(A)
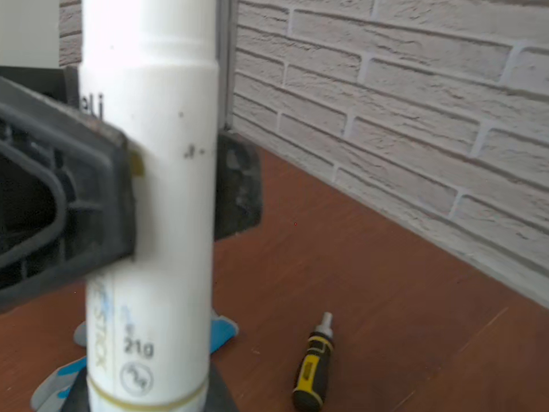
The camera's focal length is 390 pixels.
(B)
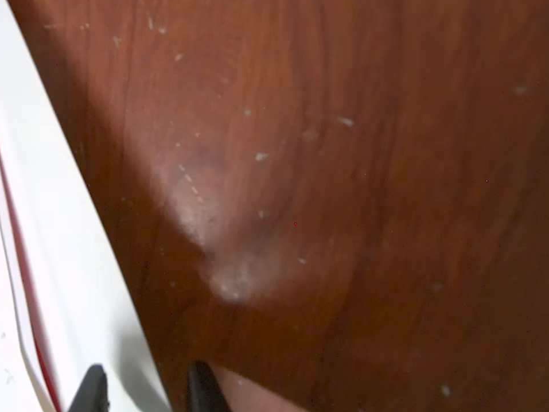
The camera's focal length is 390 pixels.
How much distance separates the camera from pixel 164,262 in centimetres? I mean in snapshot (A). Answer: 6.3cm
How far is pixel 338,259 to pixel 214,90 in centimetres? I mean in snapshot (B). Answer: 4.2cm
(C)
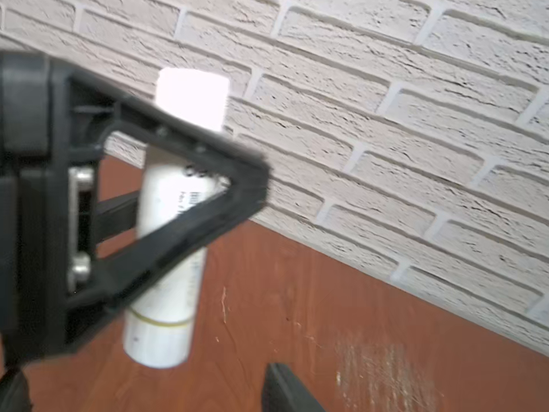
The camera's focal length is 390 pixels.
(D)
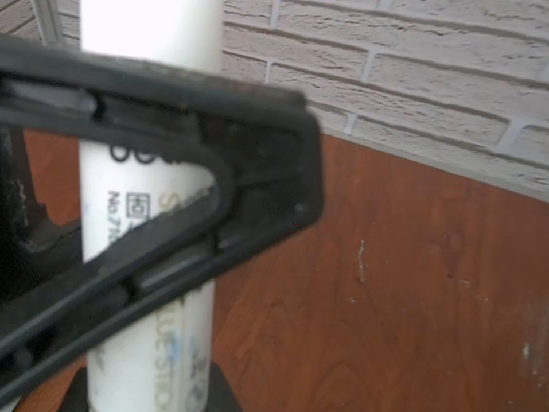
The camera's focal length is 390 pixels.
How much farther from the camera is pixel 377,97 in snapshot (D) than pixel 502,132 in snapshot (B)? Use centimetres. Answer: 52.6cm
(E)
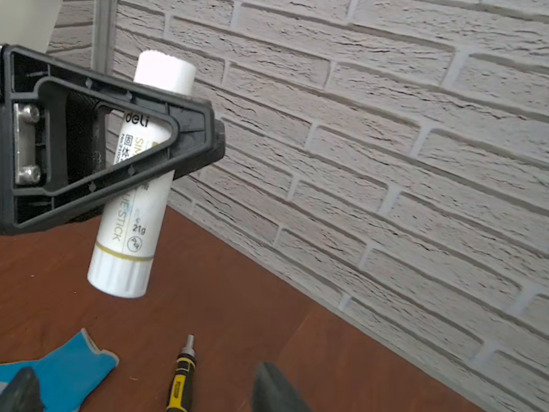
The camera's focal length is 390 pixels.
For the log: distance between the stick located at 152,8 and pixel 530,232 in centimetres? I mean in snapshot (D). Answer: 57.4cm
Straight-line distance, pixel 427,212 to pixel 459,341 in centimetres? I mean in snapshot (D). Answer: 14.9cm
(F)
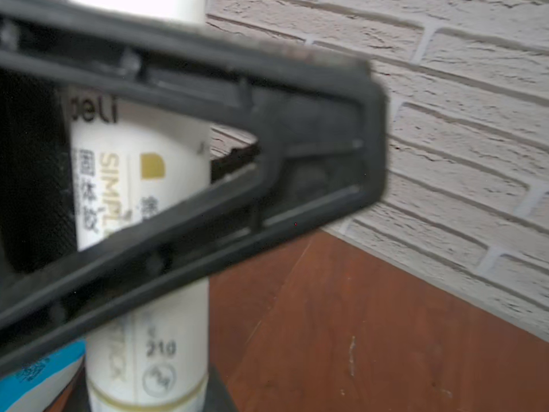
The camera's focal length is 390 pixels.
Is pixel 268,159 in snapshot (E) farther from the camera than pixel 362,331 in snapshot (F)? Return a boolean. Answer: true
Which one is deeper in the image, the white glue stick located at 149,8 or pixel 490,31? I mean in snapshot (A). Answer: pixel 490,31
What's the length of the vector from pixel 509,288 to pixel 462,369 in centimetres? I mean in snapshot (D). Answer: 10.9cm
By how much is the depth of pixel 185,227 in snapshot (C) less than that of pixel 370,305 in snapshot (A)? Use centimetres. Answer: 42.8cm
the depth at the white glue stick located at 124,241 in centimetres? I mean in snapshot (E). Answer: 13.9cm
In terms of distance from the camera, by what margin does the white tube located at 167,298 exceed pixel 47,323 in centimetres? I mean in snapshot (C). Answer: 4.8cm
